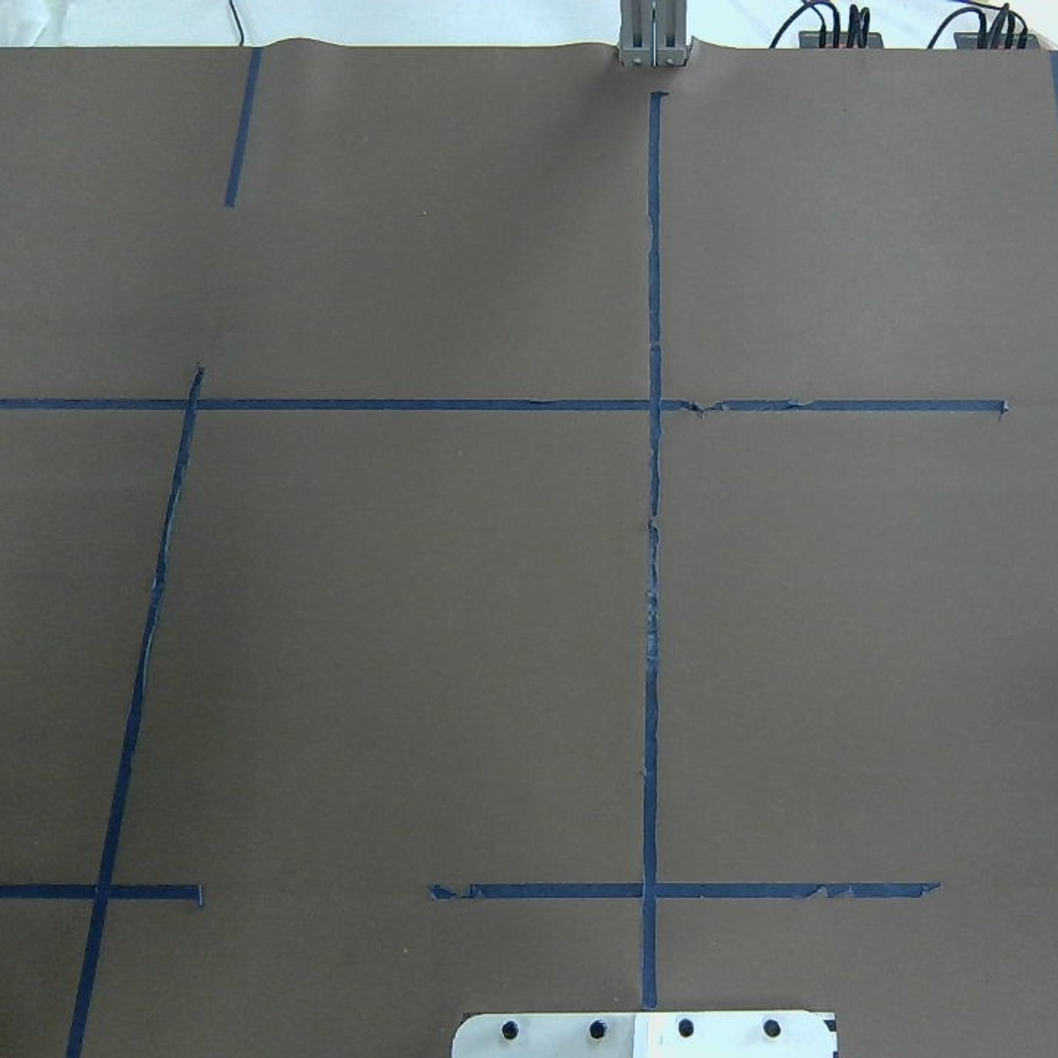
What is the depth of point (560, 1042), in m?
0.706
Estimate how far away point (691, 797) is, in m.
0.783
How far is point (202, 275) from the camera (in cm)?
93.9
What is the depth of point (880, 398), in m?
0.902
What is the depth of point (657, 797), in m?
0.780
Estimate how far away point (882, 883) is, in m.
0.759
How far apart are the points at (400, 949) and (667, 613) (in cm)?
31.6
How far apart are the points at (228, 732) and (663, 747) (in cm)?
33.6
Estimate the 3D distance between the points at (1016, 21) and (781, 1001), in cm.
103.6
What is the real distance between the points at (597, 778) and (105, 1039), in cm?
38.2
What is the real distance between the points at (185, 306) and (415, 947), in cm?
59.5
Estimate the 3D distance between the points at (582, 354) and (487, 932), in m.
0.481
